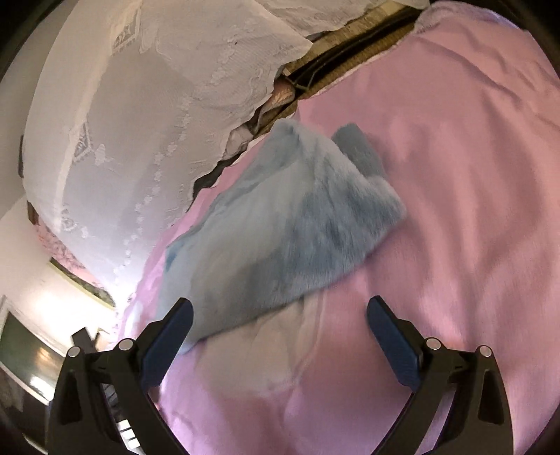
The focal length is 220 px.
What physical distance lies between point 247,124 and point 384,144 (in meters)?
0.467

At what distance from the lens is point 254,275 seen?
17.3 cm

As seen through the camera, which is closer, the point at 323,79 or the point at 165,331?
the point at 165,331

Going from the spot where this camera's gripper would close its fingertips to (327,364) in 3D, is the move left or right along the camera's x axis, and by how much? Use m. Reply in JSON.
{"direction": "right", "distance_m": 0.026}

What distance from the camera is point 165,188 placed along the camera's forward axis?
66.9cm

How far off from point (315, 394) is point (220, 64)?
2.040 ft

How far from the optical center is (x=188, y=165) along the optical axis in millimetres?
620

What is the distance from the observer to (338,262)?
0.443 feet

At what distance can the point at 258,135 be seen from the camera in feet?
1.788

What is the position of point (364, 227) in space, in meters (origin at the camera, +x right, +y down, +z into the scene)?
(0.051, -0.008, 0.126)

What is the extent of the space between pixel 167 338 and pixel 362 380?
9.9cm

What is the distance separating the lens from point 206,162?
24.17 inches

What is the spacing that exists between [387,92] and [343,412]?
1.034 ft

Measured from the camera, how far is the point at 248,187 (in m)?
0.269

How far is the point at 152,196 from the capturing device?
68.3 cm

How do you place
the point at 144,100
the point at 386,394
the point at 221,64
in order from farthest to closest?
the point at 144,100 → the point at 221,64 → the point at 386,394

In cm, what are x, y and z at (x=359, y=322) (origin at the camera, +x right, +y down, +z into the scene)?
(4.5, 4.8, 11.4)

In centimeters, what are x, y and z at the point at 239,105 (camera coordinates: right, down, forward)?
(-10.9, -34.8, 47.7)

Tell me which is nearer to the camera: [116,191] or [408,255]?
[408,255]

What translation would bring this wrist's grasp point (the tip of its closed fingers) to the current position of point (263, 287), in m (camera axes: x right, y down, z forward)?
(-0.015, 0.001, 0.038)

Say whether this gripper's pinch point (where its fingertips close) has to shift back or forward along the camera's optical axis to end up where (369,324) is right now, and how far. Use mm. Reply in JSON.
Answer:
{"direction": "back", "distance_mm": 24}

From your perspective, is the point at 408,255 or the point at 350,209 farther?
the point at 350,209

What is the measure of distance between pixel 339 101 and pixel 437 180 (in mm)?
218

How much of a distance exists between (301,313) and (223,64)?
56.4 centimetres

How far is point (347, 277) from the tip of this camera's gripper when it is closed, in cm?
4.5

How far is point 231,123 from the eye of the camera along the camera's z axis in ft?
1.709

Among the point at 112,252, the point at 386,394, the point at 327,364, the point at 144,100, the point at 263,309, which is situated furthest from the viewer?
the point at 112,252
